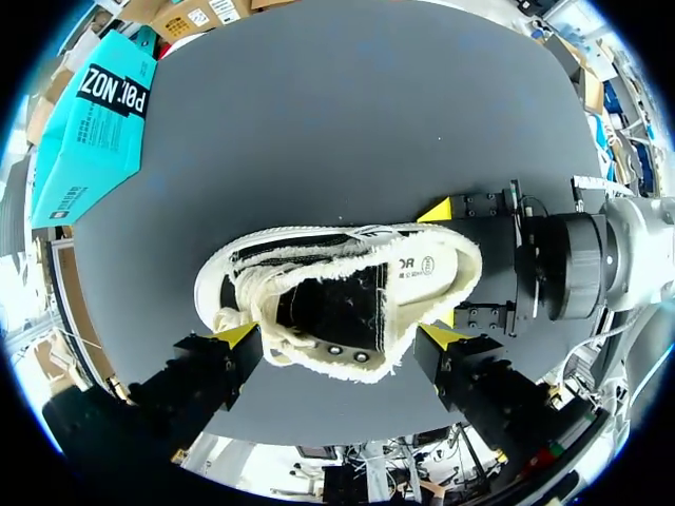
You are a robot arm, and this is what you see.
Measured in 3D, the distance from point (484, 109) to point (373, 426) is 45 centimeters.
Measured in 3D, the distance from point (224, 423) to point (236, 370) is 34 centimeters.
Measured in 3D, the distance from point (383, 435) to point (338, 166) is 38 centimeters.
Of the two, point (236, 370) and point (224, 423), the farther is point (224, 423).
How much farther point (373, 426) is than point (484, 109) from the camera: 5 centimeters.
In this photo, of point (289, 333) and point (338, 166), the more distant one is point (338, 166).
